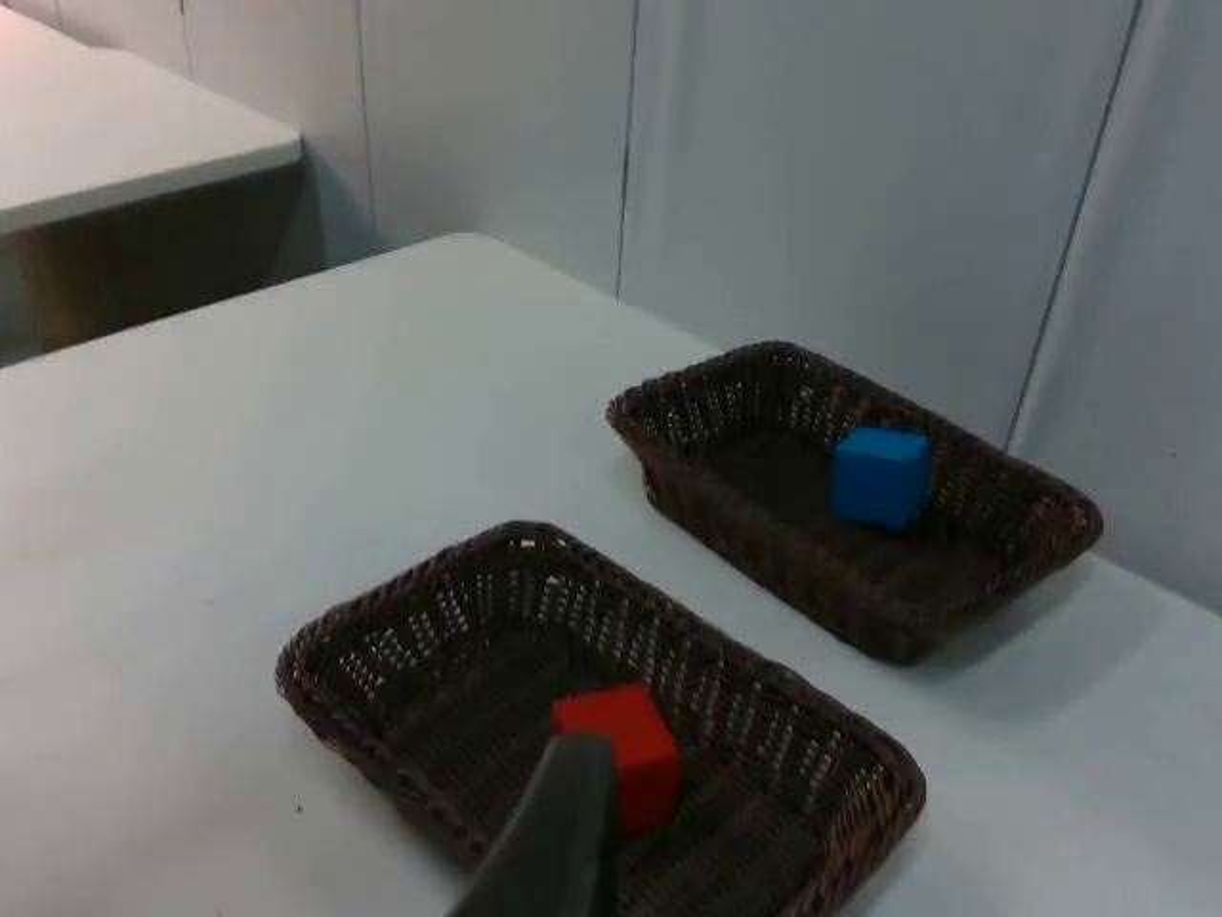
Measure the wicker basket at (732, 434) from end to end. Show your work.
Physical span ≈ 28.8 cm
Edge pixels: (634, 390), (1016, 595)
Apparent span = √((1016 - 634)² + (595 - 390)²) = 434 px
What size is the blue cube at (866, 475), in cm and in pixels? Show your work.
Physical span ≈ 6.2 cm
Edge pixels: (833, 471), (928, 484)
Apparent span = √((928 - 833)² + (484 - 471)²) = 96 px
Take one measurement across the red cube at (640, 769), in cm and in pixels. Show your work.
Physical span ≈ 7.0 cm
Edge pixels: (587, 694), (671, 812)
Apparent span = √((671 - 587)² + (812 - 694)²) = 145 px
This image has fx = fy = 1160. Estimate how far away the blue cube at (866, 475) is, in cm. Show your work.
Depth = focal length · physical span / apparent span = 1160 · 6.2 / 96 = 74.9 cm
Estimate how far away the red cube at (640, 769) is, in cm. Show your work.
Depth = focal length · physical span / apparent span = 1160 · 7.0 / 145 = 56.0 cm
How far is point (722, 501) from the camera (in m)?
0.72
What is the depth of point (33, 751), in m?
0.61
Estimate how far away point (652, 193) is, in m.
1.01
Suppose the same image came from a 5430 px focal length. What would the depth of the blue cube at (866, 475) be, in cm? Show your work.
Depth = focal length · physical span / apparent span = 5430 · 6.2 / 96 = 350.7 cm
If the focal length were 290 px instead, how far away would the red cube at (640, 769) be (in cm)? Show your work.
Depth = focal length · physical span / apparent span = 290 · 7.0 / 145 = 14.0 cm
